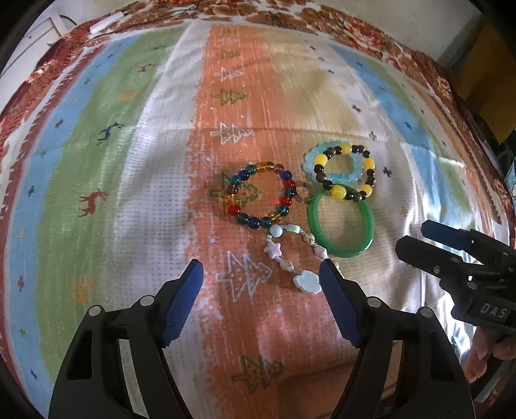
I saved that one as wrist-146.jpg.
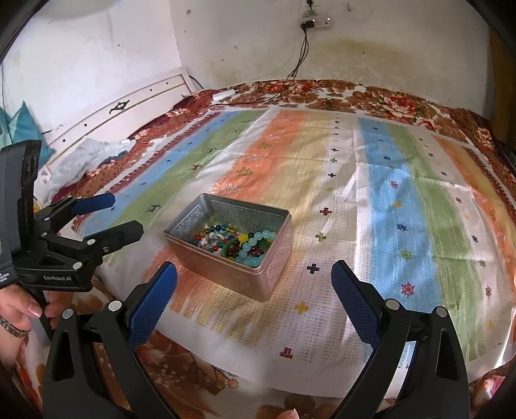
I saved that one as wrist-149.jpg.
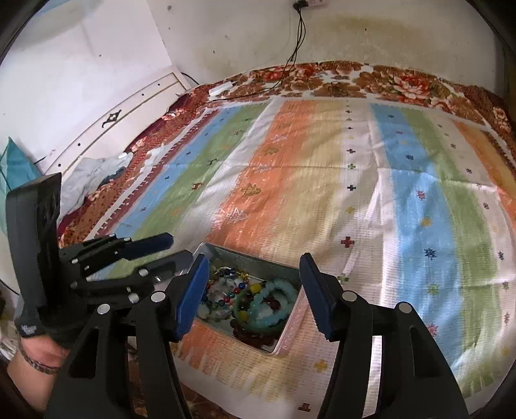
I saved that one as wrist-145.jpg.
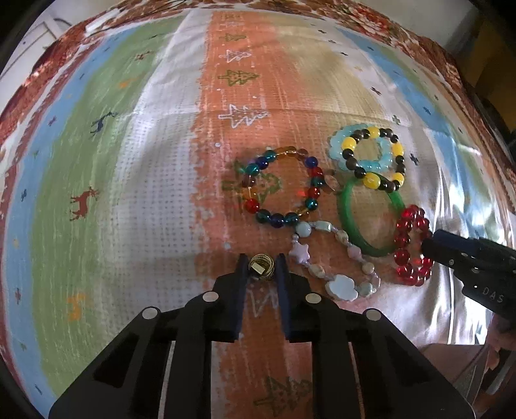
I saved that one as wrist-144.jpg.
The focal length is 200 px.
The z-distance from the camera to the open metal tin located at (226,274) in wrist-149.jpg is 21 centimetres.
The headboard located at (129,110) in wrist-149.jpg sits 87 centimetres from the camera.
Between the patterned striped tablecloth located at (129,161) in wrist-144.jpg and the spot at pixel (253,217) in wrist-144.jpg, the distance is 11 centimetres.
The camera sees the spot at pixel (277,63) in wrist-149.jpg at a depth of 93 centimetres.
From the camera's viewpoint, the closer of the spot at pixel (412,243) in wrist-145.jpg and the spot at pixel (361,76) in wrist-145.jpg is the spot at pixel (412,243) in wrist-145.jpg.
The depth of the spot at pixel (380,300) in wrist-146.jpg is 7 centimetres.
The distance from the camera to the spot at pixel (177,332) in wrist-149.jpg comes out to 20 centimetres.
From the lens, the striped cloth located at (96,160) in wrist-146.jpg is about 15 centimetres away.
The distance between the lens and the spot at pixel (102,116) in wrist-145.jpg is 72 centimetres.
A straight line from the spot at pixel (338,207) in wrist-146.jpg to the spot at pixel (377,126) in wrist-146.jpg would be 18 centimetres long.
